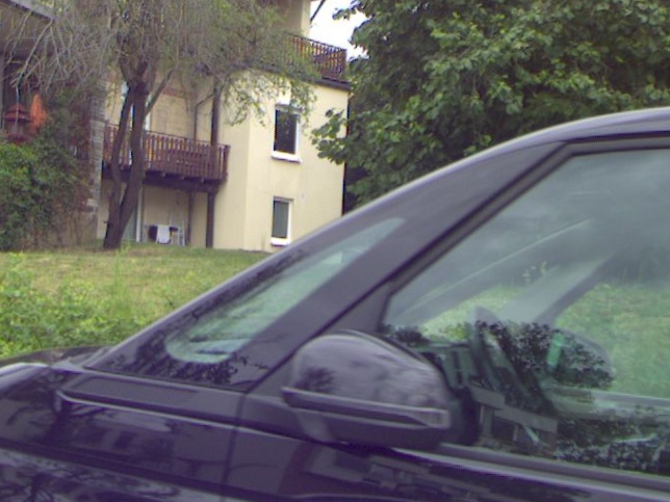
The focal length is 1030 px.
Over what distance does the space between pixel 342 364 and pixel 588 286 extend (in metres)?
1.74

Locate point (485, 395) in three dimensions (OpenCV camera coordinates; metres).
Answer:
(0.26, 0.25, 1.90)

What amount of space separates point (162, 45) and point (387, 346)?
522 inches

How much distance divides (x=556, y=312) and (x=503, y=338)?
182 millimetres

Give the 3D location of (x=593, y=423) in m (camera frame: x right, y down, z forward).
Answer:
(0.78, 0.52, 3.33)

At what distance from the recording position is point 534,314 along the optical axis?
11.0 ft

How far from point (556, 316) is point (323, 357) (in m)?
1.76

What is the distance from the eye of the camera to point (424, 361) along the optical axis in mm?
1887

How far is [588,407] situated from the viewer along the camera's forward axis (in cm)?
336

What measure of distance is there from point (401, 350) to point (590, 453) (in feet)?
5.41

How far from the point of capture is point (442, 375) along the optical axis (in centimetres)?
205

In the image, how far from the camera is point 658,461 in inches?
129

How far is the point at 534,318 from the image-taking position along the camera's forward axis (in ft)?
11.0

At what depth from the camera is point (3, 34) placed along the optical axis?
17.8 metres

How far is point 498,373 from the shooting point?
2030 millimetres

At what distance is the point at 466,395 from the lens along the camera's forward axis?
1951mm

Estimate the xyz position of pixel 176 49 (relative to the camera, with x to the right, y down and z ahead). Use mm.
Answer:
(-2642, -3184, 16699)
